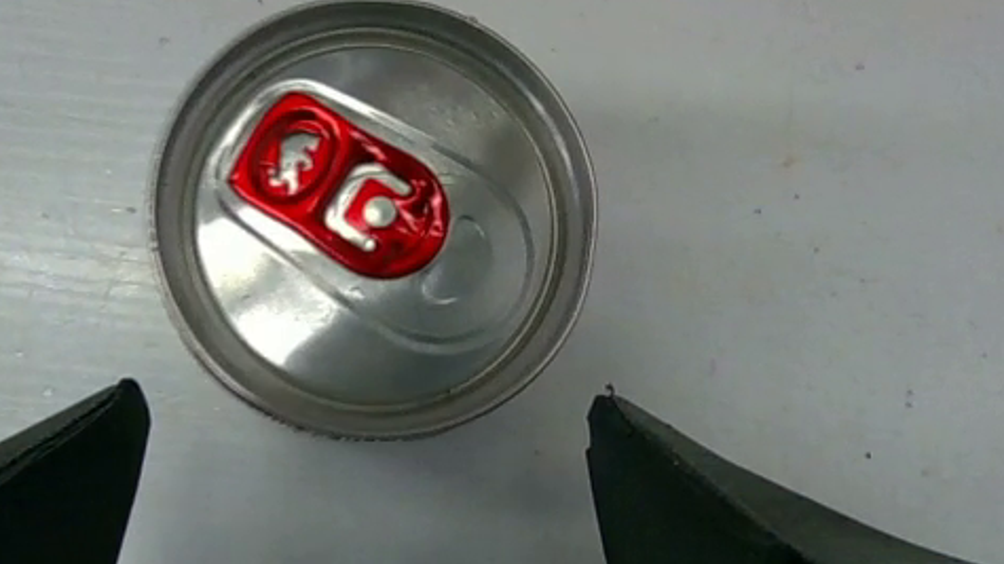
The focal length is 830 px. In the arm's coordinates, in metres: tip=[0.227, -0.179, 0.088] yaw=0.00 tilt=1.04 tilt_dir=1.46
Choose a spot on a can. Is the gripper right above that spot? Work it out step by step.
Can: at (373, 201)
Spot straight below the gripper: (363, 409)
Gap right in the picture: about -0.007 m
Gap up in the picture: about 0.022 m
Picture right, in the arm's axes = (cos(yaw), sin(yaw)) = (cos(0.00), sin(0.00)) = (1.000, 0.000)
Picture up, in the arm's axes = (-sin(yaw), cos(yaw)) = (0.000, 1.000)
Move = gap right * picture right + gap up * picture up = -0.007 * (1.000, 0.000) + 0.022 * (0.000, 1.000) = (-0.007, 0.022) m
Goal = tip + move = (0.227, -0.179) + (-0.007, 0.022) = (0.220, -0.157) m
Distance to move = sqrt((-0.007)^2 + 0.022^2) = 0.023 m
Lined up (within 0.02 m)? 0.023 >= 0.02, so no
